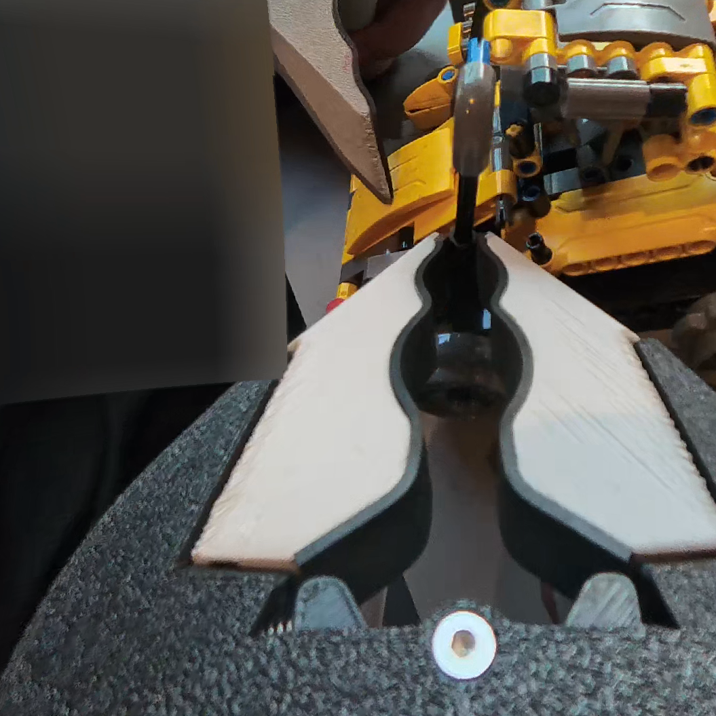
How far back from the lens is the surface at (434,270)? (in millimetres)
118 mm
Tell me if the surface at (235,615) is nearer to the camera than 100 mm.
yes
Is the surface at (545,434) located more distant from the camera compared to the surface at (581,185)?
no
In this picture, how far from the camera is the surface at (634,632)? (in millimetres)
52 mm
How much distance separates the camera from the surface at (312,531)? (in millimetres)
71 mm
